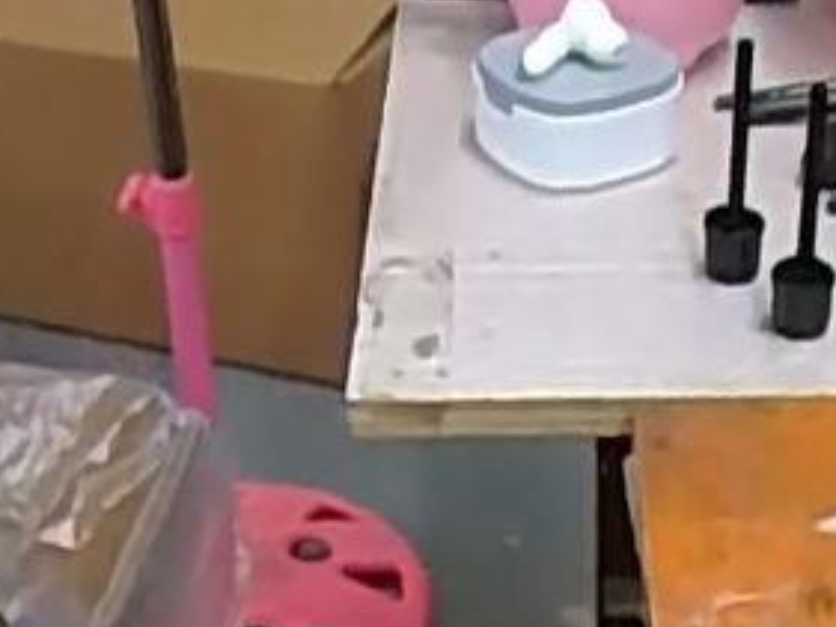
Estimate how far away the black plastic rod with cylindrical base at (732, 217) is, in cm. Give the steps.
Edges: (736, 41), (736, 284)
Physical size ≈ 6.0 cm
Apparent size = 284 - 41 = 243 px
Focal length ≈ 1830 px
Depth = focal length * physical size / apparent size = 1830 * 6.0 / 243 = 45.2 cm
